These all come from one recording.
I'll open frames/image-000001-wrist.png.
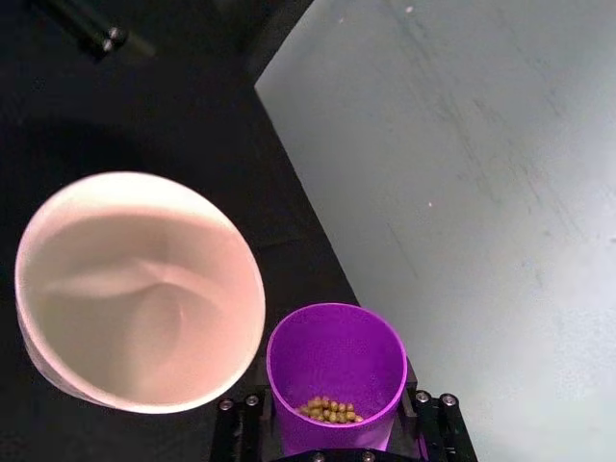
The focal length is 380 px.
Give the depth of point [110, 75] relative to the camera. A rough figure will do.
36 cm
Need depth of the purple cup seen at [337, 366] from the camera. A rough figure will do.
17 cm
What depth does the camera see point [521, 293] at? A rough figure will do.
62 cm
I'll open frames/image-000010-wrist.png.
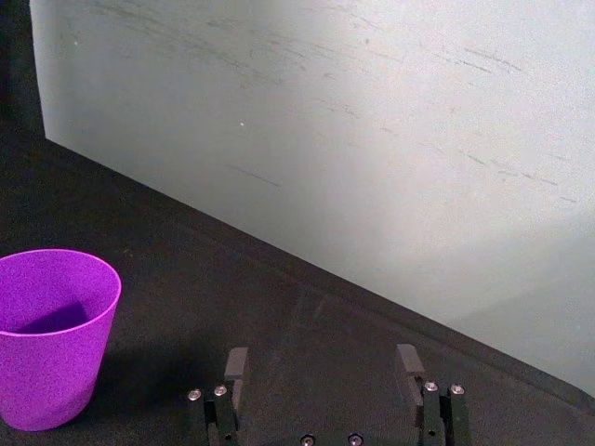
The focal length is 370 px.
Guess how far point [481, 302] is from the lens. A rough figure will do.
70 cm
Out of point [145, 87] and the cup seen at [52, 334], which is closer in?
the cup seen at [52, 334]
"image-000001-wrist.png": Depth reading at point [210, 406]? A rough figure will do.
28 cm
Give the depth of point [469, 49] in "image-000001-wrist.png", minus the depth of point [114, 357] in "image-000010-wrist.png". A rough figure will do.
37 cm
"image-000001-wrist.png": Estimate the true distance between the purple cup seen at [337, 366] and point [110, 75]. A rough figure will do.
34 cm
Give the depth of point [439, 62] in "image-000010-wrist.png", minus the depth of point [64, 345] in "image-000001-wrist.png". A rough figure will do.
37 cm
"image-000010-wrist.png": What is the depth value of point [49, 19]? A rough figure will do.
78 cm
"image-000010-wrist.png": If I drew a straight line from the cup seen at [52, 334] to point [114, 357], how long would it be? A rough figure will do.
12 cm
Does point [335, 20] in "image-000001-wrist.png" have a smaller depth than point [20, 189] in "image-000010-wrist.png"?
no
